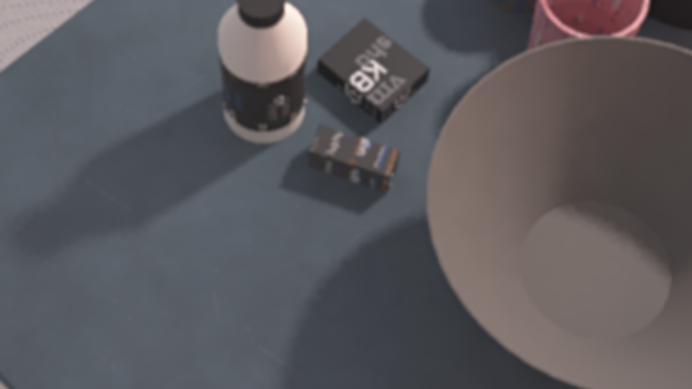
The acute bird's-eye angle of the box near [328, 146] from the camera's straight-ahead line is 75 degrees.
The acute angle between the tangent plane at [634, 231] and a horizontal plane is 0 degrees.
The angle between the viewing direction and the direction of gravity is 26 degrees.
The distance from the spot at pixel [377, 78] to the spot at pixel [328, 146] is 6.6cm.
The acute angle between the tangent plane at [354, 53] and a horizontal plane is 0 degrees.
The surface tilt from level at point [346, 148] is 0 degrees.
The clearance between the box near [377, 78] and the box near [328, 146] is 2.6cm.
